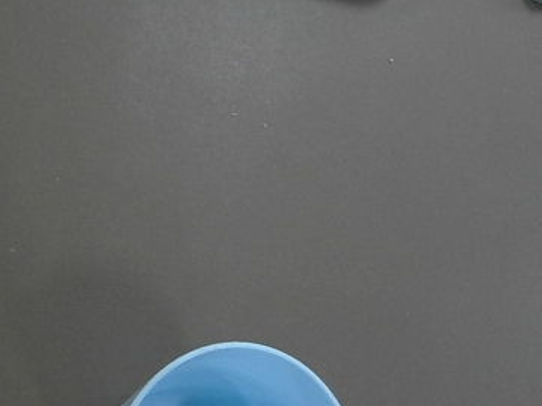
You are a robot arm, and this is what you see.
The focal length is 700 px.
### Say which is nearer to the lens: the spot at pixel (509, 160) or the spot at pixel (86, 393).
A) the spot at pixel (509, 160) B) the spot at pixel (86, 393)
B

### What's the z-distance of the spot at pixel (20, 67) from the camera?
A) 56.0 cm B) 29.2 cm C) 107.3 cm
B

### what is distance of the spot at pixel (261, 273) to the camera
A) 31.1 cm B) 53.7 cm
A

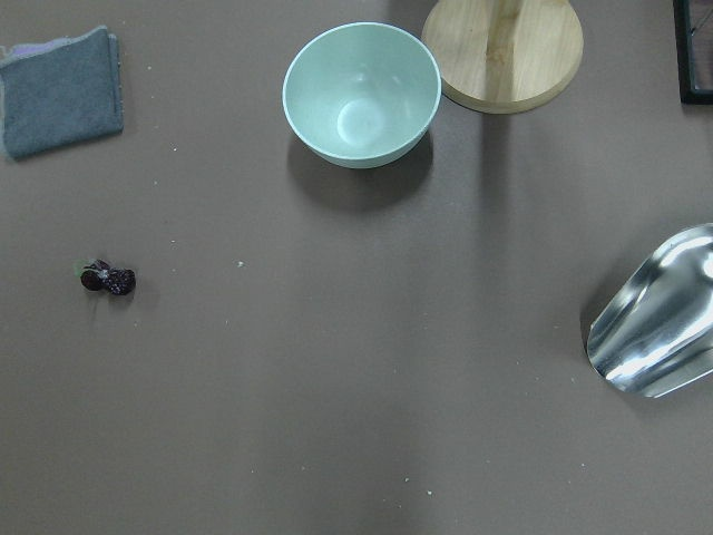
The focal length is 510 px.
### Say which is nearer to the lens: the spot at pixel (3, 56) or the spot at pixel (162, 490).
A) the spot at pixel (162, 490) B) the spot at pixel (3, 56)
A

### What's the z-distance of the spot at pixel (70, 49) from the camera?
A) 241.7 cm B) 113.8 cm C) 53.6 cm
C

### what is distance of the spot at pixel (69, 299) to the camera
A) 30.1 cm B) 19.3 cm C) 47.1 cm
C

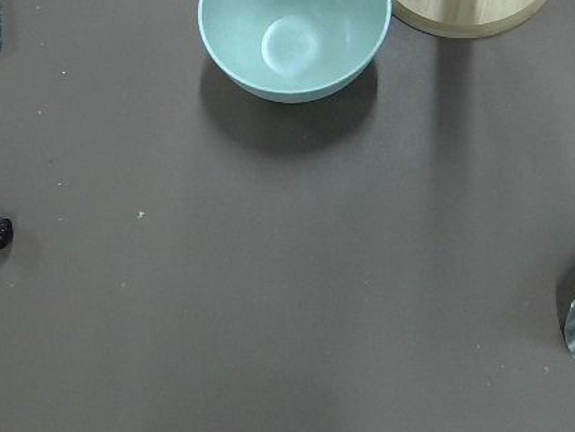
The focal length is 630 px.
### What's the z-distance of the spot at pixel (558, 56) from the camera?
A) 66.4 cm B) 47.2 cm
B

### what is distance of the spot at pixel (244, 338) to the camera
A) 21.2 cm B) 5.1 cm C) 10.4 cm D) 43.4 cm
D

